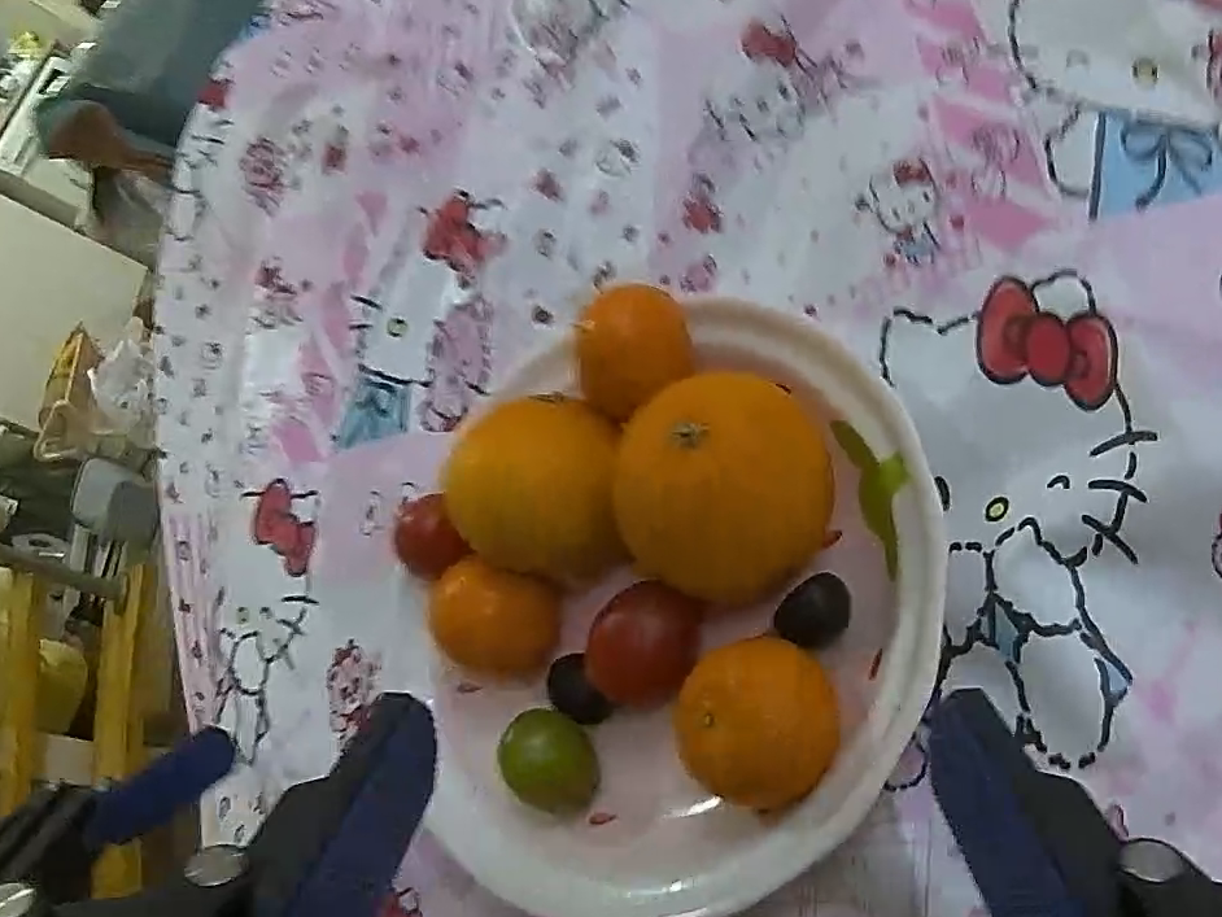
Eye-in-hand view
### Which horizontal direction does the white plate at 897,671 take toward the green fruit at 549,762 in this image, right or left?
Left.

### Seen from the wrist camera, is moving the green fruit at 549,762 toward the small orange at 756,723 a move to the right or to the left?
Right.

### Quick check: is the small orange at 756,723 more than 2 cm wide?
Yes.

